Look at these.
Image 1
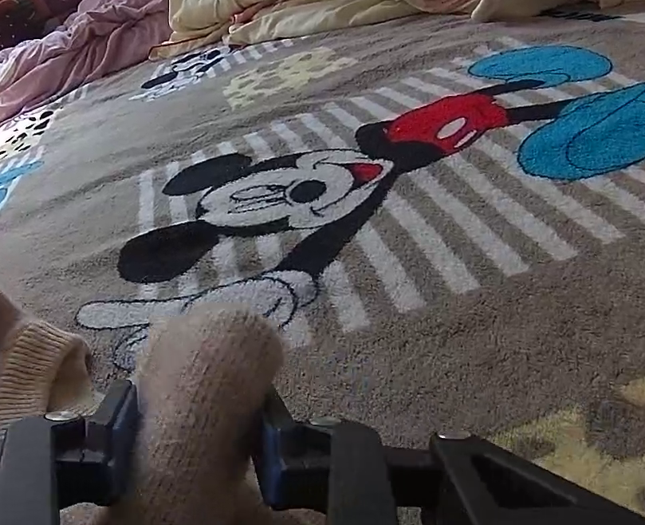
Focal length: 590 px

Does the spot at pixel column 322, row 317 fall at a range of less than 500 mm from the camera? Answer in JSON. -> {"value": true}
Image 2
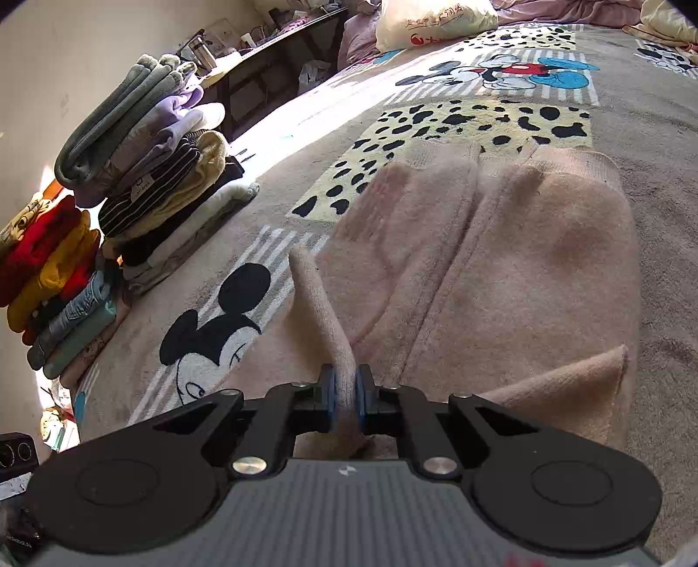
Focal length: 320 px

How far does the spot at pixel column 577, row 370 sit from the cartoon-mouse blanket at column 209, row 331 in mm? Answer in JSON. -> {"value_mm": 294}
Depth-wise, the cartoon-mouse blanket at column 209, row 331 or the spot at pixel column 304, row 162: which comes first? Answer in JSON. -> {"value": "cartoon-mouse blanket at column 209, row 331"}
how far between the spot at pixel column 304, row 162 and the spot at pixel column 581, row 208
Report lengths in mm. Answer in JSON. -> {"value_mm": 374}
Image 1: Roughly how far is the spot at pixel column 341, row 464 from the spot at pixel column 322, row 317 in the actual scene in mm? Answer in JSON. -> {"value_mm": 165}
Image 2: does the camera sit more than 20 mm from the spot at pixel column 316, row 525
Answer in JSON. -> {"value": true}
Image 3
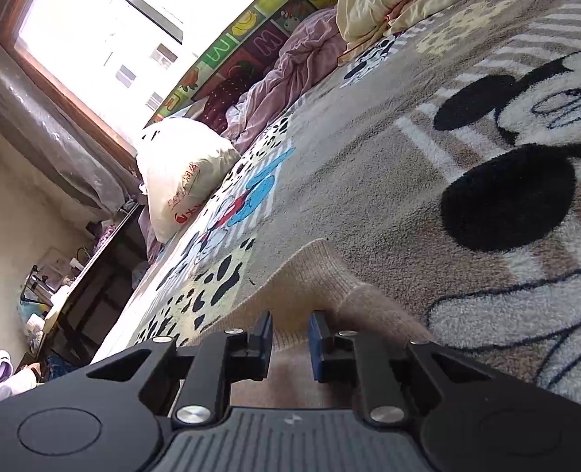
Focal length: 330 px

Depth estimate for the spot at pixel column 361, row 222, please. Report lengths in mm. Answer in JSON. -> {"value_mm": 199}
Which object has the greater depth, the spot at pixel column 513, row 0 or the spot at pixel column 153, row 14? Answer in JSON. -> {"value": "spot at pixel column 153, row 14"}
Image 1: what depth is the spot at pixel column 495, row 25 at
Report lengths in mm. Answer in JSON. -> {"value_mm": 518}
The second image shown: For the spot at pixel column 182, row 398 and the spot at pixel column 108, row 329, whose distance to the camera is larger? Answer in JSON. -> {"value": "spot at pixel column 108, row 329"}
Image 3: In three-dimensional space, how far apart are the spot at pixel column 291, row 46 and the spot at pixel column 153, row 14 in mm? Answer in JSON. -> {"value_mm": 821}
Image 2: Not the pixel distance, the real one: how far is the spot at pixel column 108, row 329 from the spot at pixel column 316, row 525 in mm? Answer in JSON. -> {"value_mm": 507}
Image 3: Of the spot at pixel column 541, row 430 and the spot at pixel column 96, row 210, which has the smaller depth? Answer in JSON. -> {"value": "spot at pixel column 541, row 430"}
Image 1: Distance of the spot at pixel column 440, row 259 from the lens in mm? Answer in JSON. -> {"value_mm": 257}
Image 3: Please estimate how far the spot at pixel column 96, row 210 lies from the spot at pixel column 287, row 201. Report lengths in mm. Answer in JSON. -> {"value_mm": 1810}
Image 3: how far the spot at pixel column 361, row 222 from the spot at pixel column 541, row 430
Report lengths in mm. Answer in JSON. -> {"value_mm": 164}
